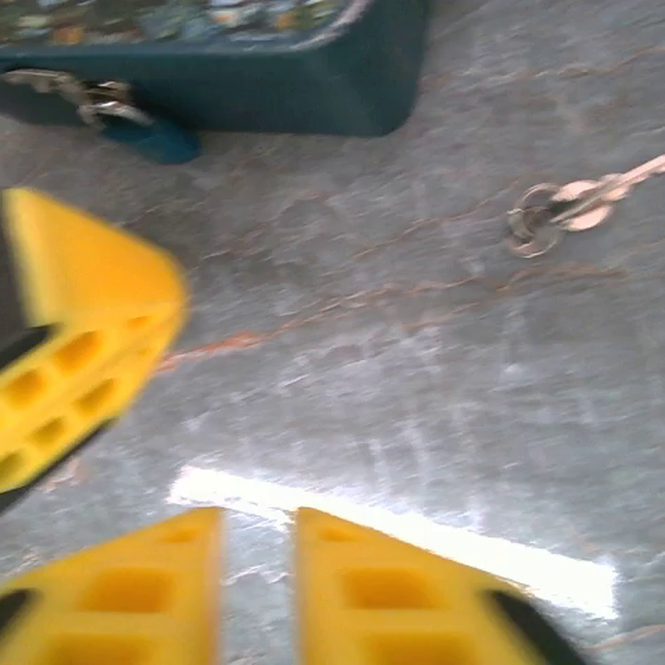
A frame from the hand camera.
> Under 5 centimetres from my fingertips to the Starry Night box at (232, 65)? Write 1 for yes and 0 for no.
0
